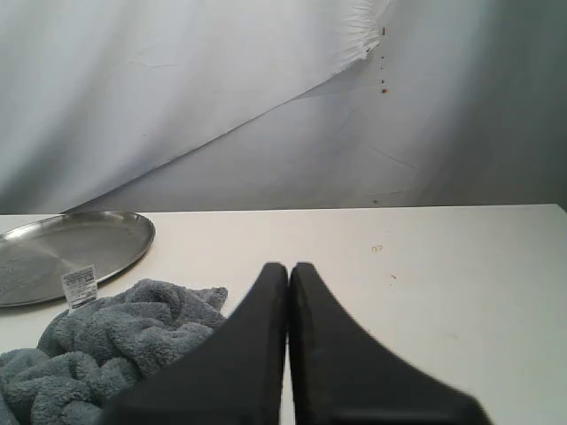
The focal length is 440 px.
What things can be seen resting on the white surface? A grey cloth with a white tag, and a silver tray
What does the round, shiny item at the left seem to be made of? Metal
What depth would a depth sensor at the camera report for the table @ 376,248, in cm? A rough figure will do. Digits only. 58
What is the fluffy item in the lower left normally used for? Drying or wiping things
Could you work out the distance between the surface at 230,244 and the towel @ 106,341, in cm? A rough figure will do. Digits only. 28
